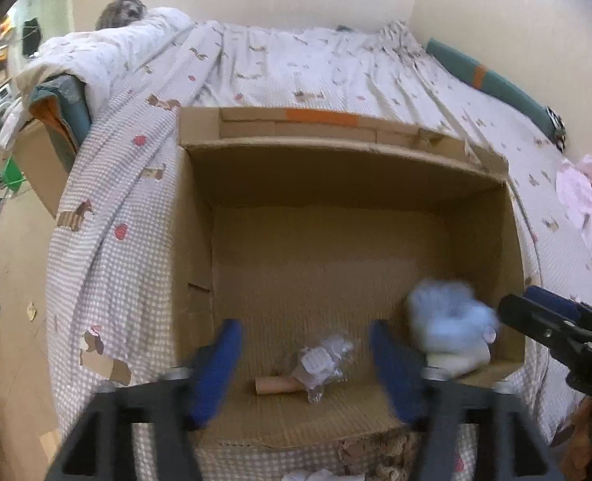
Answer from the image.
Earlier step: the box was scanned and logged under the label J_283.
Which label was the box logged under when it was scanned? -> The box was logged under the label J_283.
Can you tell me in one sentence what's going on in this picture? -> A gripper with blurry blue and black fingers is held over an open cardboard box with a few small items in it, sitting on a patterned bedspread.
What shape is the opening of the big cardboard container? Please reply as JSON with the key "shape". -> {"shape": "rectangular"}
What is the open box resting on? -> A patterned bedspread
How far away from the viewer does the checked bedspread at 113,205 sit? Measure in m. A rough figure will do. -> 0.29 m
